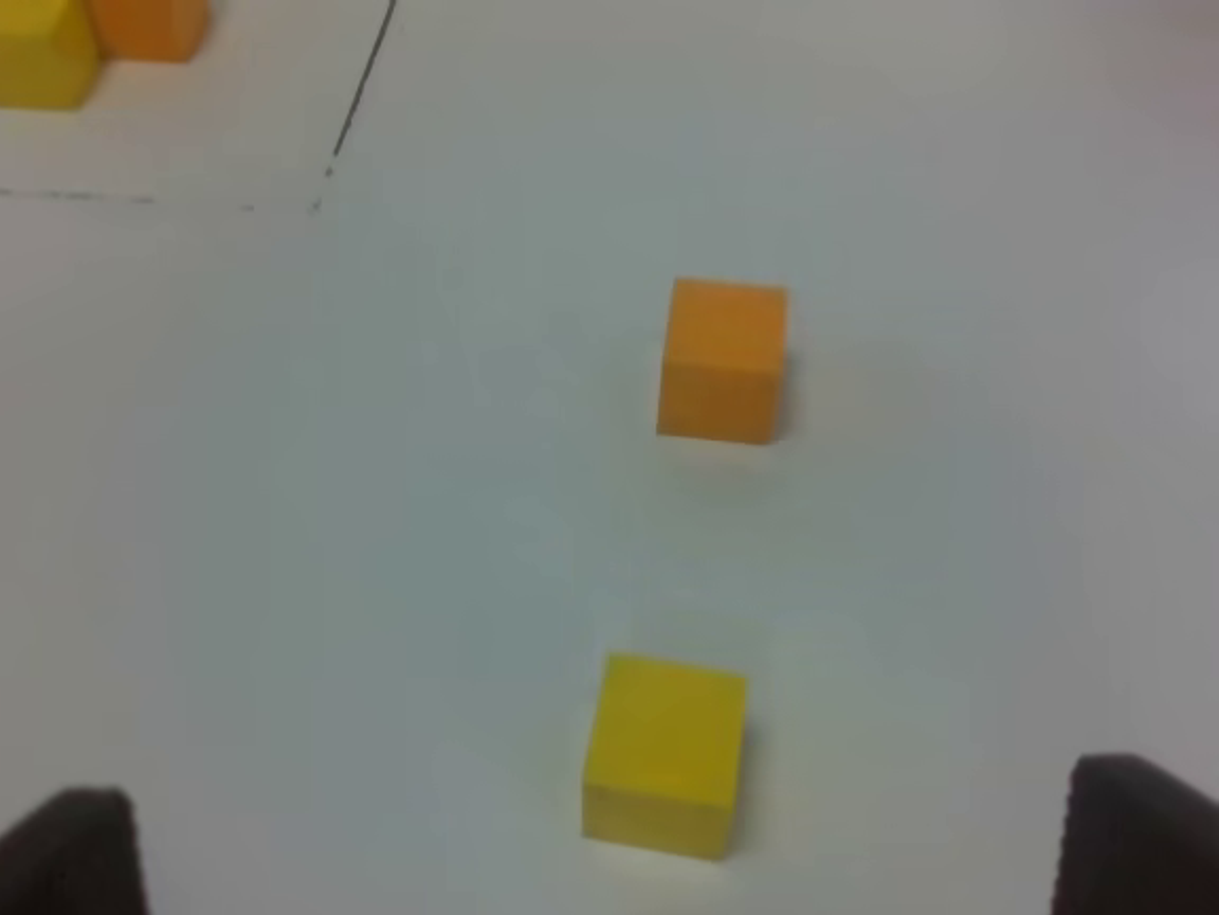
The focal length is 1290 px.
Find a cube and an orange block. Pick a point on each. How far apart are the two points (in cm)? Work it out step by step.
Cube: at (661, 767), depth ≈ 34.5 cm
Orange block: at (726, 327), depth ≈ 44.7 cm
Difference across the image ≈ 13.6 cm
Depth difference = 44.7 − 34.5 = 10.2 cm
Straight-line distance = √(difference across the image² + depth difference²) = √(13.6² + 10.2²) = 17.0 cm
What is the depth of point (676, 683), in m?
0.361
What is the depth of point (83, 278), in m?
0.525
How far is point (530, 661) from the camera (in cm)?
41.4
